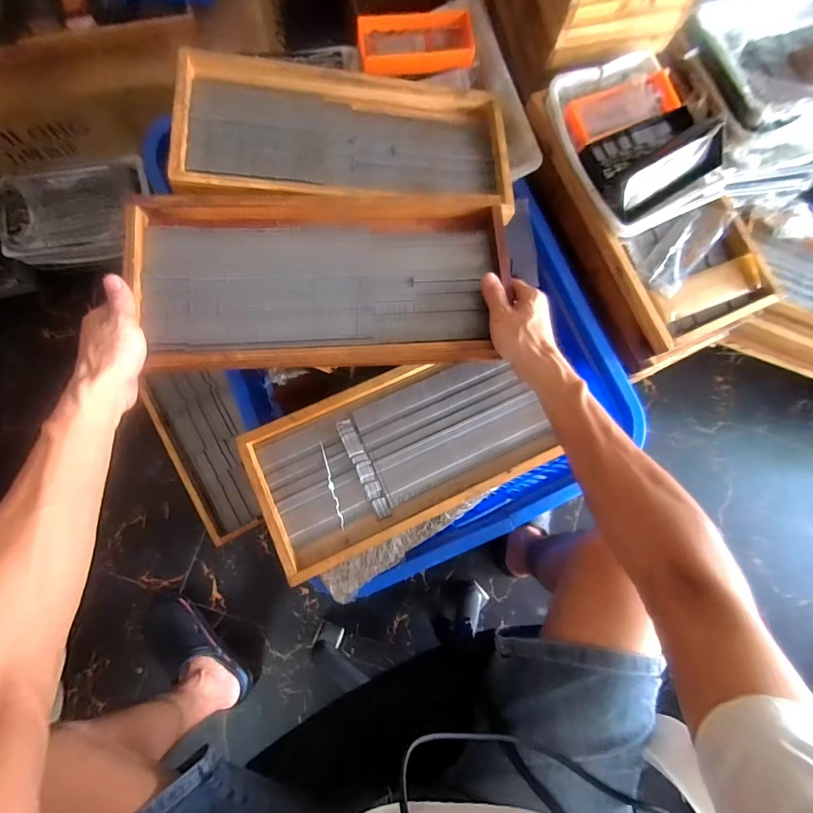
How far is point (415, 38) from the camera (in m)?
0.596
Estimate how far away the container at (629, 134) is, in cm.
58.7
